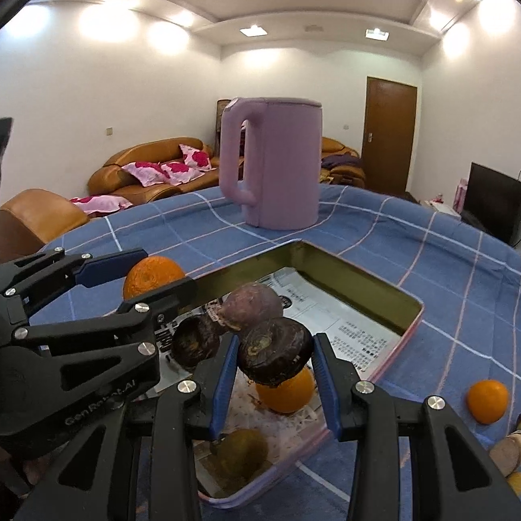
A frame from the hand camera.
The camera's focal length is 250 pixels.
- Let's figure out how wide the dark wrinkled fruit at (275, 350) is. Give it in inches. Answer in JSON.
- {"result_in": 1.5}
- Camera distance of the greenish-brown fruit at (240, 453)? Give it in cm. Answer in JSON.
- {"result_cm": 10.4}
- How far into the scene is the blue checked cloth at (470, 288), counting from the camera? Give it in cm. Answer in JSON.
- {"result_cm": 25.6}
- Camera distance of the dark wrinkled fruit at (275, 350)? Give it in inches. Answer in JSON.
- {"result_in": 4.3}
